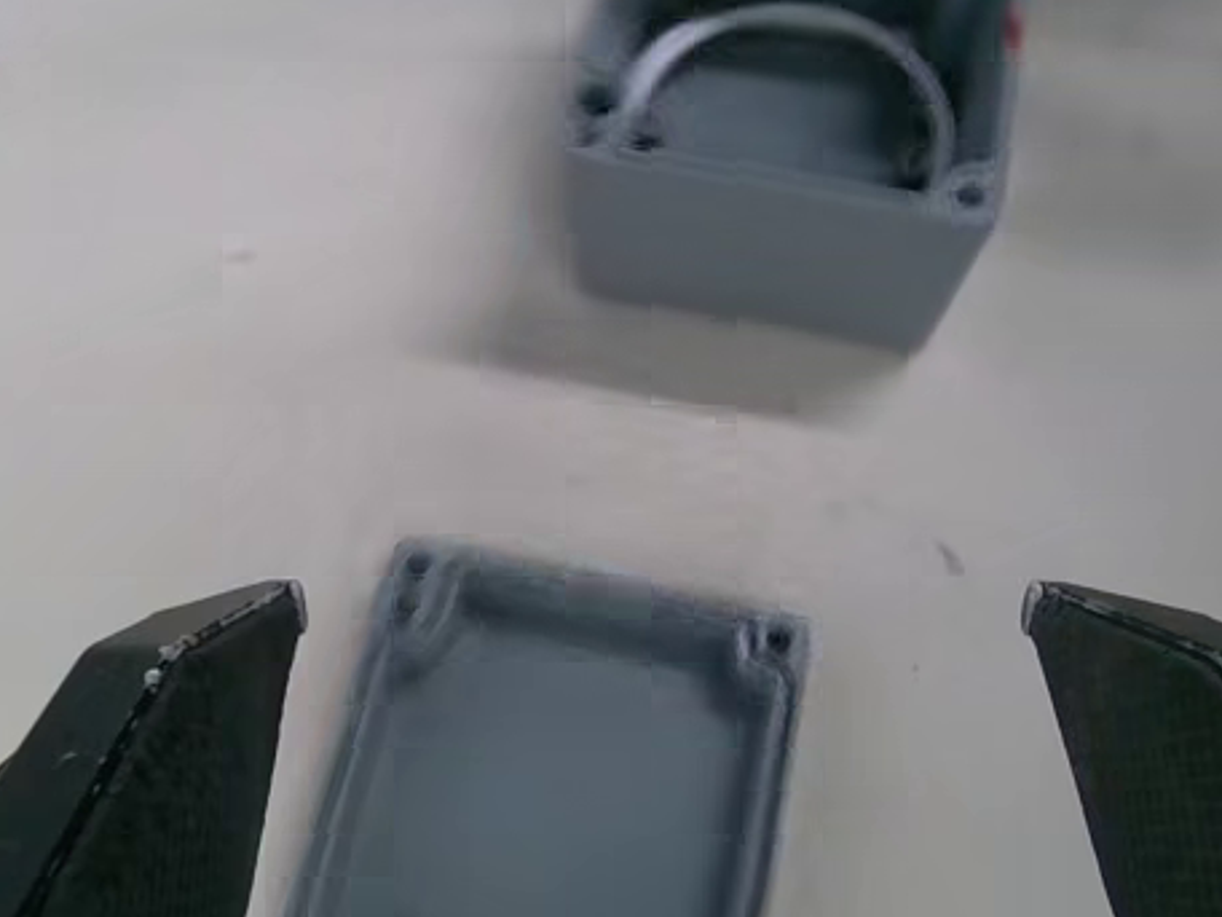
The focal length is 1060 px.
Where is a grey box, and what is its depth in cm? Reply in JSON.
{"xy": [799, 52], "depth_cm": 20.9}
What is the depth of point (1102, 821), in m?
0.087
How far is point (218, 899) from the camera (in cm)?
7.7
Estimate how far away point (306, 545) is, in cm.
19.3
